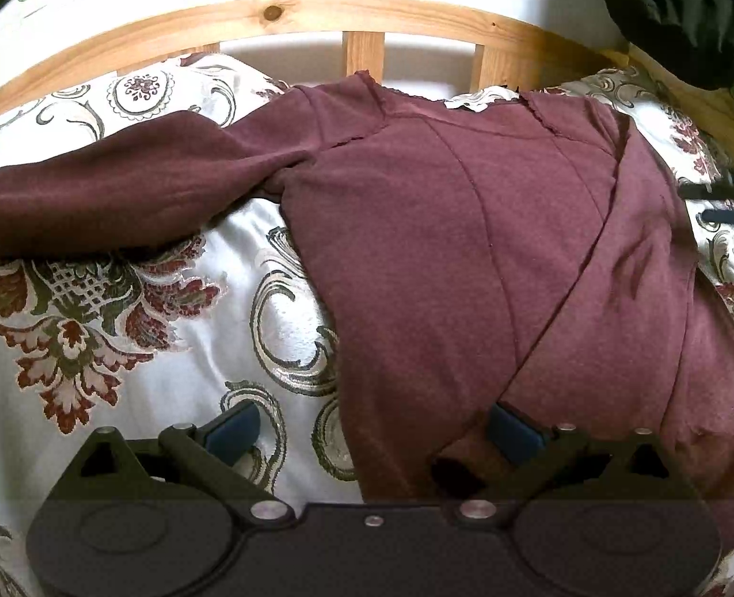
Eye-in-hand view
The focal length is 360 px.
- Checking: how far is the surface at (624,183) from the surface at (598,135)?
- ~9.9 cm
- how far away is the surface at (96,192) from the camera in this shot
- The surface at (96,192) sits about 14.8 cm away.
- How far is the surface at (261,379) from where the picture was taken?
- Around 15.3 cm.
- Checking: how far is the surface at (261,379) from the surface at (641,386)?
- Straight line: 19.3 cm.
